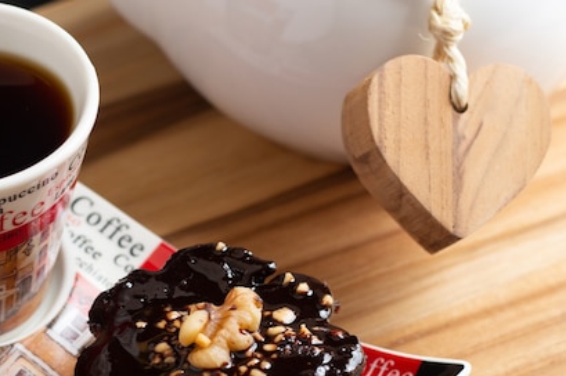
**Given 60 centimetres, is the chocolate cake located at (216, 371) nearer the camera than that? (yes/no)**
Yes.

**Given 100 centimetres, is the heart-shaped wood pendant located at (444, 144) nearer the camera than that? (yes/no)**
Yes.

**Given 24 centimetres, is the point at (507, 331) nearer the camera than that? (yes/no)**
No.

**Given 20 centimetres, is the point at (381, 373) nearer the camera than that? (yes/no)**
No.

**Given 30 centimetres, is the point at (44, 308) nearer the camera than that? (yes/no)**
No.

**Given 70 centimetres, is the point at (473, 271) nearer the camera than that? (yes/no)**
Yes.

